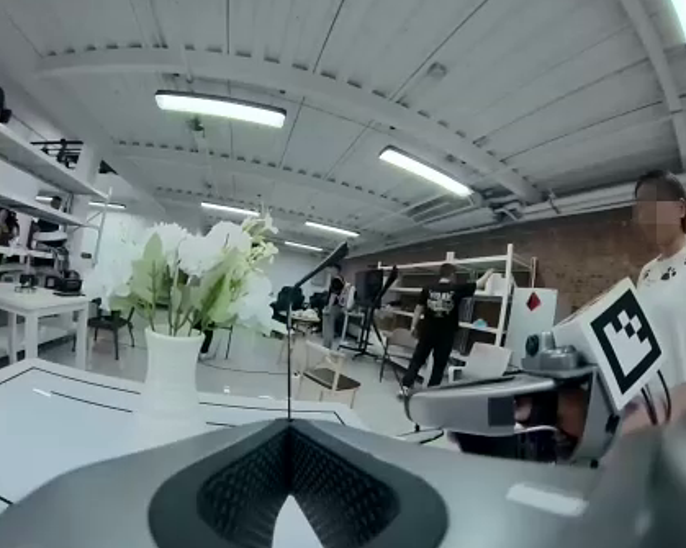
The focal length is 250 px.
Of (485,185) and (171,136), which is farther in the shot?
(485,185)

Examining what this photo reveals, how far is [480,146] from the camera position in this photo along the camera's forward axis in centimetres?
258.9

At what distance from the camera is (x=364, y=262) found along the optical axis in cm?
532.9

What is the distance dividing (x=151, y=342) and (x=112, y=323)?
2.988 metres

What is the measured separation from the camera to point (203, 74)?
1532 millimetres

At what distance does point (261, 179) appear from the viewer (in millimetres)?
3812

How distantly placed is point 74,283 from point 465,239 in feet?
18.514

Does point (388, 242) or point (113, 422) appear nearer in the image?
point (113, 422)

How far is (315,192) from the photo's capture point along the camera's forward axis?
13.387 feet

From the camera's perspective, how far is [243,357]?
3122mm

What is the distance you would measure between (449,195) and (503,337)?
2199 millimetres

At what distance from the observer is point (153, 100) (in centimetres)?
190.7

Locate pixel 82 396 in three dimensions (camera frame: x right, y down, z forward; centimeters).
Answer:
(-46.3, 22.2, 25.6)

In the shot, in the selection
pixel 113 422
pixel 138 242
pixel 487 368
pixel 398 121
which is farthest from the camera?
pixel 487 368

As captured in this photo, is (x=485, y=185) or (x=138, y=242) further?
(x=485, y=185)

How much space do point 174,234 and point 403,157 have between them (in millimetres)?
2645

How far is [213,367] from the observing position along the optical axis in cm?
250.4

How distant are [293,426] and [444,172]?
3.029m

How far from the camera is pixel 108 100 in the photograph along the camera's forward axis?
1.686 metres

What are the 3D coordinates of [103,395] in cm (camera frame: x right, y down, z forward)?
(-44.3, 22.8, 29.3)

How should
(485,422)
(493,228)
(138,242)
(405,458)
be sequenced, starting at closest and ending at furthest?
(405,458) → (485,422) → (138,242) → (493,228)

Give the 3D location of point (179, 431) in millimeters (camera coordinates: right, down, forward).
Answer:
(-148, 149, 170)

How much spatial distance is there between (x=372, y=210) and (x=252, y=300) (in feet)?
14.786
